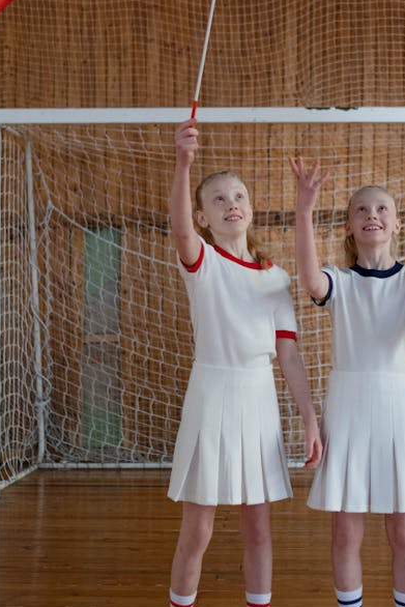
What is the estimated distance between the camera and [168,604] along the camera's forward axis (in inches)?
131

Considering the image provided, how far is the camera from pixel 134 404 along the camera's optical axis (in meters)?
6.28

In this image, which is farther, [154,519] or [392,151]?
[392,151]

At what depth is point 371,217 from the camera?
2.61 meters

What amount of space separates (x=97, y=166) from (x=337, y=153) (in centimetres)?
149

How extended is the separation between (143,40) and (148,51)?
76 millimetres

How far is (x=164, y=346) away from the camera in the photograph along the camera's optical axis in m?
6.21

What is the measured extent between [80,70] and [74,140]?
0.62 metres

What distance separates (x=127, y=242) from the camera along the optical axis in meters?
6.32

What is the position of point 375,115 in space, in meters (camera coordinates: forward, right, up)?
(4.96, 0.86, 0.93)

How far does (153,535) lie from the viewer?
14.1 feet

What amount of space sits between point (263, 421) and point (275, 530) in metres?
1.89

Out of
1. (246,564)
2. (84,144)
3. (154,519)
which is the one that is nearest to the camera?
(246,564)

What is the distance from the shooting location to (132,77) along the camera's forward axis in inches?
251

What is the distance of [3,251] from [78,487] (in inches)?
59.1

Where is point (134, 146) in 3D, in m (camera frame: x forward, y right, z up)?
(6.26, -0.42, 0.97)

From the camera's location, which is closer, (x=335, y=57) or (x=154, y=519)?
(x=154, y=519)

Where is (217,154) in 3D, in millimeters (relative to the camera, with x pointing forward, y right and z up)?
(6339, 91, 932)

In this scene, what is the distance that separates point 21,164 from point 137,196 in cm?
79

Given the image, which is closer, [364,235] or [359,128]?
[364,235]

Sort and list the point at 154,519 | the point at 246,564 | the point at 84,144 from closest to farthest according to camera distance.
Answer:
the point at 246,564
the point at 154,519
the point at 84,144

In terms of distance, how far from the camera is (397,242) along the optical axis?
20.1 ft

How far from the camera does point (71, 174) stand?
6319 millimetres
